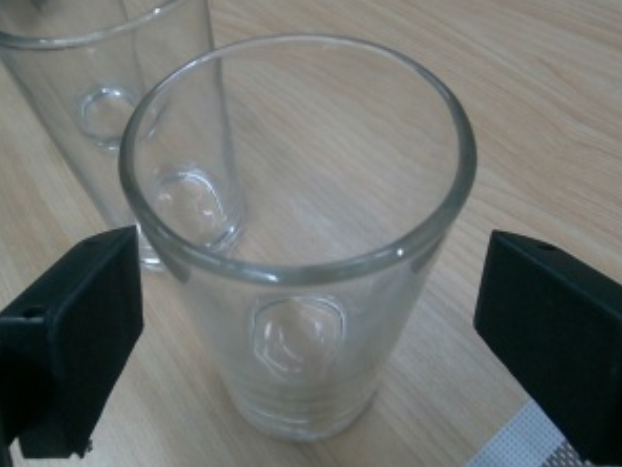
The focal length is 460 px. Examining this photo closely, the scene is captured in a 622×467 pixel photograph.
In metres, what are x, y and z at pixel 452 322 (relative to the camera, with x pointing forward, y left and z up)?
(0.179, -0.053, -0.034)

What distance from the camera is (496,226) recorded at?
0.21m

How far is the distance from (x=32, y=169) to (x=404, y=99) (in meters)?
0.21

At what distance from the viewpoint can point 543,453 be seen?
0.15 metres

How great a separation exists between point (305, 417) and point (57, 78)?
0.365ft

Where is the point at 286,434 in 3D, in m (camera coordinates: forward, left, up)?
(0.145, 0.008, -0.064)

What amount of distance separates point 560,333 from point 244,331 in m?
0.05

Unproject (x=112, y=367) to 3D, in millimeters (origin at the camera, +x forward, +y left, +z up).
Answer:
(79, 36, -24)

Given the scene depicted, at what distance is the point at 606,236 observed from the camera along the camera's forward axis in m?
0.20

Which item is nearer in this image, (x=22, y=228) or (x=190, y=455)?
(x=190, y=455)

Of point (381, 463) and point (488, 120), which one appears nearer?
point (381, 463)

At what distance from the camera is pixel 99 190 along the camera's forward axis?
0.15m

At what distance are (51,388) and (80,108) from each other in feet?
0.27

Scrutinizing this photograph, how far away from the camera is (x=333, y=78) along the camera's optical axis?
110 mm

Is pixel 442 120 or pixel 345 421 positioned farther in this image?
pixel 345 421

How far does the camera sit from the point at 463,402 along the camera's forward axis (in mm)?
162

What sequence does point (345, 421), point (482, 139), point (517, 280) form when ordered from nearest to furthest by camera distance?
1. point (517, 280)
2. point (345, 421)
3. point (482, 139)

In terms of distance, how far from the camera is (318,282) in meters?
0.06

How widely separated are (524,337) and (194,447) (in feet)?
0.37

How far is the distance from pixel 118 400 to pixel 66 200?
0.356 ft

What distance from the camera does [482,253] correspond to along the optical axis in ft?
0.65

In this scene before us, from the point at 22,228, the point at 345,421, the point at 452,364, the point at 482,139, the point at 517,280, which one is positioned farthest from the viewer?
the point at 482,139

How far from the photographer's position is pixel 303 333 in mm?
81
